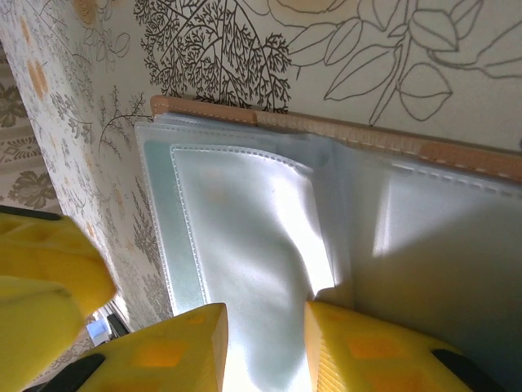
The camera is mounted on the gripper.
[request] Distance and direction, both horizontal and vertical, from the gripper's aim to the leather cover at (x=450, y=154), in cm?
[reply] right by 3.2 cm / up by 5.5 cm
